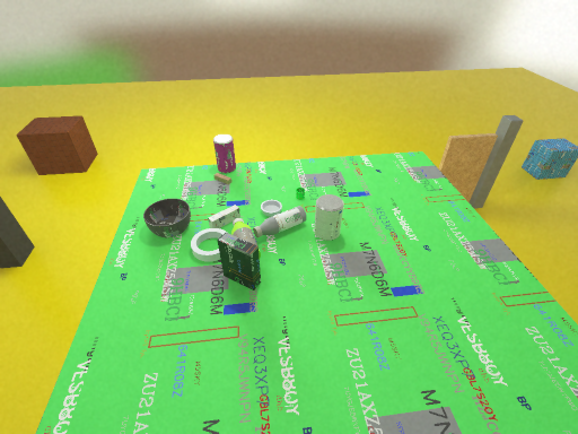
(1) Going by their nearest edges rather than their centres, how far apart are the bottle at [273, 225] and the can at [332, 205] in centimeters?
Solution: 2.9
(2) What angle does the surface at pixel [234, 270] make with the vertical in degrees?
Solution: 0
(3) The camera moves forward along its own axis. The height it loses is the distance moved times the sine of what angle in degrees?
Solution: 40
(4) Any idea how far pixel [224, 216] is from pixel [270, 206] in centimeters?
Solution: 15.6
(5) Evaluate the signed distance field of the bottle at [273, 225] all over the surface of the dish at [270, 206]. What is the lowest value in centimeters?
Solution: 2.8
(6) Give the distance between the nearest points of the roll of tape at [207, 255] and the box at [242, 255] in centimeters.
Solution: 4.5
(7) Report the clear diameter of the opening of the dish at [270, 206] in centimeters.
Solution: 5.6
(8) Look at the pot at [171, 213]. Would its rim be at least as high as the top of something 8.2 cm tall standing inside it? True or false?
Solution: false
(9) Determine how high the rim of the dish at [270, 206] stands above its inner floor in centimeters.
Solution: 1.5
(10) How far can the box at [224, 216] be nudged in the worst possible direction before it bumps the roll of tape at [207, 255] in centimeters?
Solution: 1.3
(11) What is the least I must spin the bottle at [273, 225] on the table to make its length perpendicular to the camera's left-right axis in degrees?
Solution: 57
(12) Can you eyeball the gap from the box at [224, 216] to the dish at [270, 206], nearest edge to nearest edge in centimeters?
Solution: 6.4
